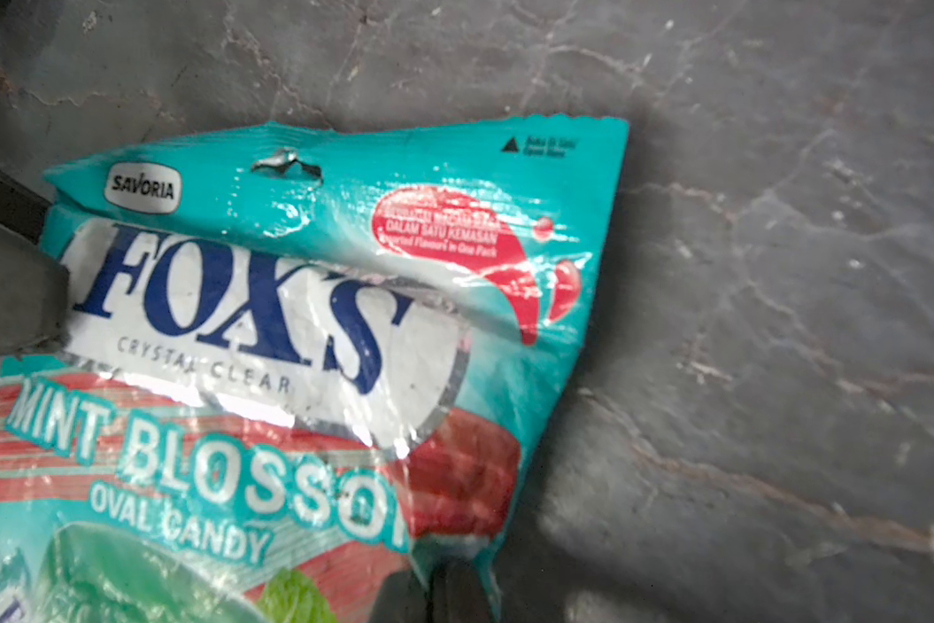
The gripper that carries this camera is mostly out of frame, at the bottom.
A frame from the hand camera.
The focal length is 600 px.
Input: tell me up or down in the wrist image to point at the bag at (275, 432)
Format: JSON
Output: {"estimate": "up"}
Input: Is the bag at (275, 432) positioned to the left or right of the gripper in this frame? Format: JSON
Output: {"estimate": "left"}
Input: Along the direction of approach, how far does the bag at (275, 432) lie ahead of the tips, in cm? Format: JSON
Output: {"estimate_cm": 1.6}
